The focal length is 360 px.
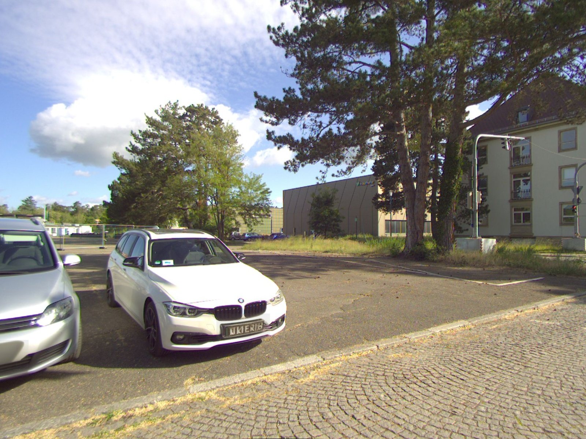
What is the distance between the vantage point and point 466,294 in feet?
26.7

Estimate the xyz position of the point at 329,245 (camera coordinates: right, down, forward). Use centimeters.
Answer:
(231, 156, 2292)

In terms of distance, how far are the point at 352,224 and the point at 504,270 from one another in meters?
48.6

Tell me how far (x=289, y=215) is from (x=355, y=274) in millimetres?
65427

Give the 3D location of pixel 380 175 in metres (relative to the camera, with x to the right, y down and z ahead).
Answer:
(11.25, -5.48, 47.02)

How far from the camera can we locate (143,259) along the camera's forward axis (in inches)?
202

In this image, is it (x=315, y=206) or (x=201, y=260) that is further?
(x=315, y=206)

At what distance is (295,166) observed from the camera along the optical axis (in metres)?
19.0

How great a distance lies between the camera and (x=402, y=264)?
13457 mm

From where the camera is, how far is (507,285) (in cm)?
943

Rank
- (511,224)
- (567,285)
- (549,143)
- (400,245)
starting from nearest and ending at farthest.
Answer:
1. (567,285)
2. (400,245)
3. (549,143)
4. (511,224)

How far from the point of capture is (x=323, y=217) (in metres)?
45.7

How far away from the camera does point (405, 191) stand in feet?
56.7

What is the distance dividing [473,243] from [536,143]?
26646 millimetres

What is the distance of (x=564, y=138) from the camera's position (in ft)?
119

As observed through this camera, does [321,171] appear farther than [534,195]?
No

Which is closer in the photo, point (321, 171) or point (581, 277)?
point (581, 277)

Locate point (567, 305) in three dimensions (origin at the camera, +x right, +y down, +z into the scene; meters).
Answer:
(5.45, 1.65, 7.29)

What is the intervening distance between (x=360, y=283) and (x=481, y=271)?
17.3 ft

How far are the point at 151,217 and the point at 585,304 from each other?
44.3m

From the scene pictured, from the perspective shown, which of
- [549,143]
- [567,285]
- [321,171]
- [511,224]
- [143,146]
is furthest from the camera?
[143,146]

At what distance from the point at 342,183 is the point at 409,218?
46.0 metres

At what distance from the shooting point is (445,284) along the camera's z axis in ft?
31.0
